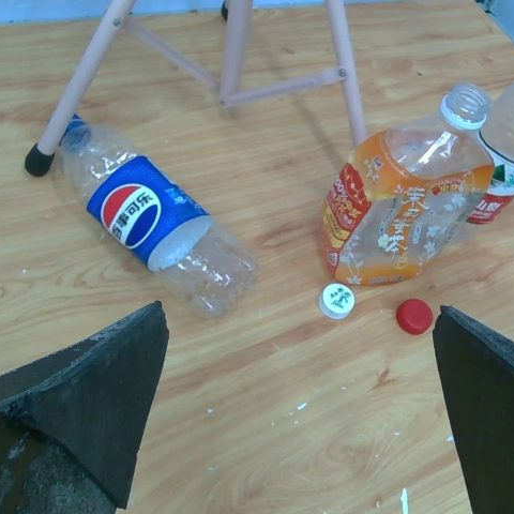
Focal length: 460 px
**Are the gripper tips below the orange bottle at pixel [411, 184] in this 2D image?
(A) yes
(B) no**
(A) yes

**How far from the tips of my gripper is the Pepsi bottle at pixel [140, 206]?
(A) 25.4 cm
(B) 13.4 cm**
(A) 25.4 cm

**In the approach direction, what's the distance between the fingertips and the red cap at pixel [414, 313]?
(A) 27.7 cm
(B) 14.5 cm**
(B) 14.5 cm

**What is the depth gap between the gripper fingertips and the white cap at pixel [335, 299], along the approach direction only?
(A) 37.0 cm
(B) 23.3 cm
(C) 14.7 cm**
(C) 14.7 cm

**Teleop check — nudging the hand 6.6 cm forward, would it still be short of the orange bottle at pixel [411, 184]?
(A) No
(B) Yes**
(B) Yes

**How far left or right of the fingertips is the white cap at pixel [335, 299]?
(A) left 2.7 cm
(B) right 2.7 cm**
(B) right 2.7 cm

